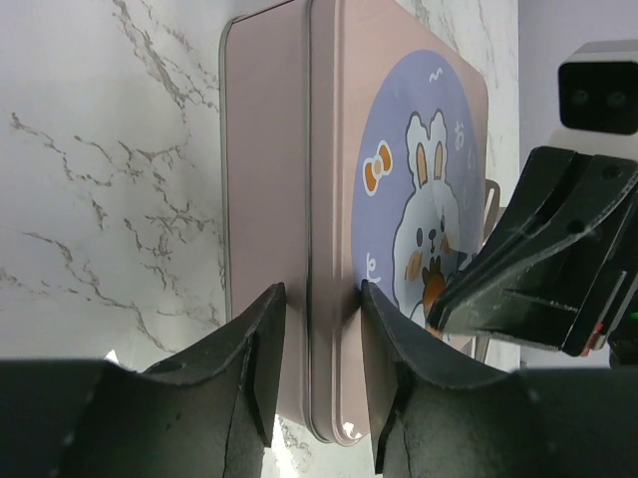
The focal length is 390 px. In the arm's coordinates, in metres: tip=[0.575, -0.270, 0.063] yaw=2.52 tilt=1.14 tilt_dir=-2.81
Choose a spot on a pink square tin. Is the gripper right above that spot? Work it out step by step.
Pink square tin: at (355, 117)
Where the gripper would land: (320, 289)
Offset right in the image ≈ 0.003 m
Offset up in the image ≈ 0.063 m
Image right, in the arm's axes = (cos(yaw), sin(yaw)) = (cos(2.52), sin(2.52)) = (-0.813, 0.582)
Image up, in the arm's axes = (-sin(yaw), cos(yaw)) = (-0.582, -0.813)
Move = offset right · image right + offset up · image up = 0.003 · (-0.813, 0.582) + 0.063 · (-0.582, -0.813) = (-0.039, -0.049) m
Goal = tip + move = (0.575, -0.270) + (-0.039, -0.049) = (0.536, -0.319) m
Distance to move = √((-0.039)² + (-0.049)²) = 0.063 m
Lined up (within 0.02 m)? 0.063 ≥ 0.02, so no
